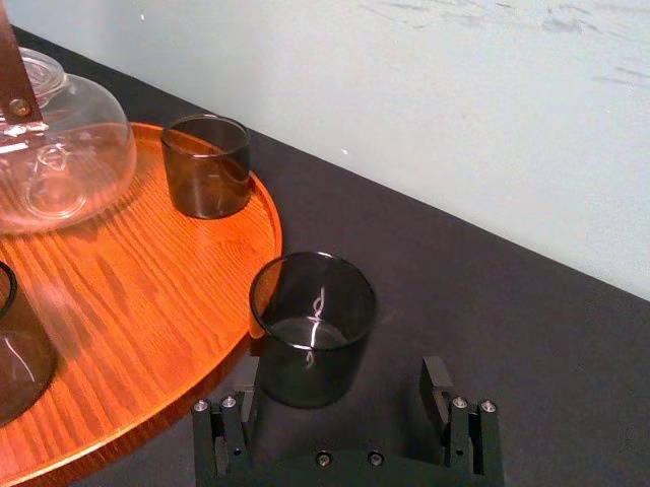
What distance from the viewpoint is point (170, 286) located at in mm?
263

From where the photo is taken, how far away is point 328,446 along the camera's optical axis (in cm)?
20.2

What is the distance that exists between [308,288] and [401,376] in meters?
0.076

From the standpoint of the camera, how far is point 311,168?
15.84 inches

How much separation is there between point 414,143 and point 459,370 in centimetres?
20.9

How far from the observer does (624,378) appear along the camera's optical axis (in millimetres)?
254

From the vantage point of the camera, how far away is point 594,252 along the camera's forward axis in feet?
1.070

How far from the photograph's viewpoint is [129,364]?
0.717ft

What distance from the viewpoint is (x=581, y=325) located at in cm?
28.5

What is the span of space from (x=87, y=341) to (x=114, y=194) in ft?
0.395

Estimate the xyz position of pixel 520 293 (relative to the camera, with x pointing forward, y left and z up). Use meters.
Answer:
(0.302, -0.146, -0.033)

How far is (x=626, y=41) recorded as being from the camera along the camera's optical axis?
9.93 inches

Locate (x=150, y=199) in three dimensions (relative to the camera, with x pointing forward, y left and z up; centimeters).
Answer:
(32.9, 14.6, 4.2)

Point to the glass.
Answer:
(313, 329)

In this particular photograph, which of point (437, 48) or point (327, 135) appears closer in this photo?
point (437, 48)

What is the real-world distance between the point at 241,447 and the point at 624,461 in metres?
0.209

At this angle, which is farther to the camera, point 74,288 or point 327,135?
point 327,135

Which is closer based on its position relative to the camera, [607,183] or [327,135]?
[607,183]
